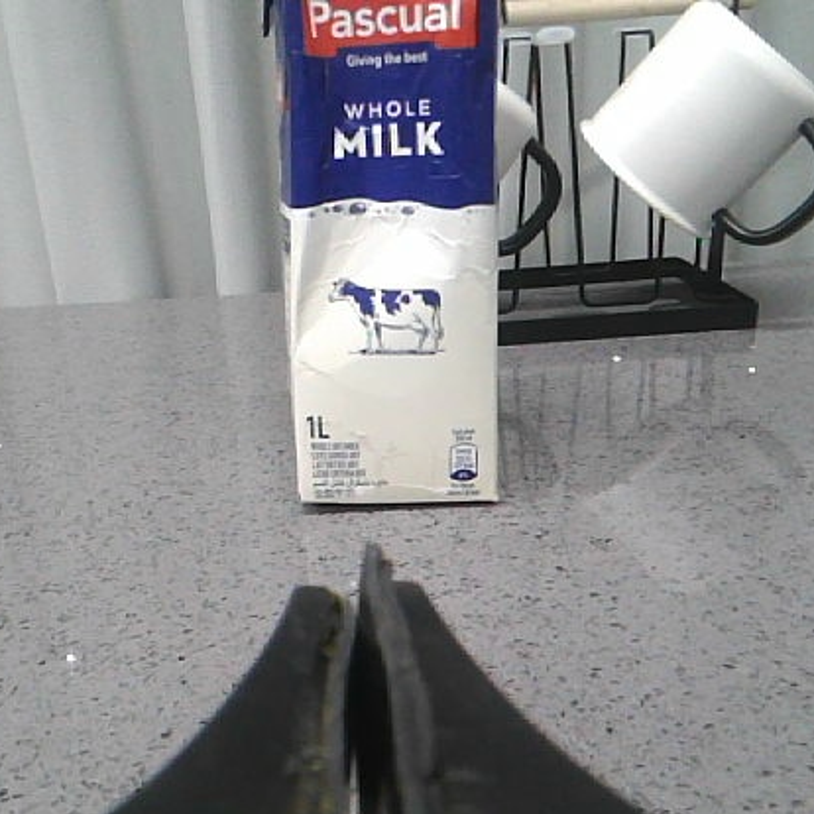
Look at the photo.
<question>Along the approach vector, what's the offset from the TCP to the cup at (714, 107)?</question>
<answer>The cup at (714, 107): 405 mm.</answer>
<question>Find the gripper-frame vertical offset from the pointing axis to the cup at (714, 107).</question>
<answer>Move 54 mm up.</answer>
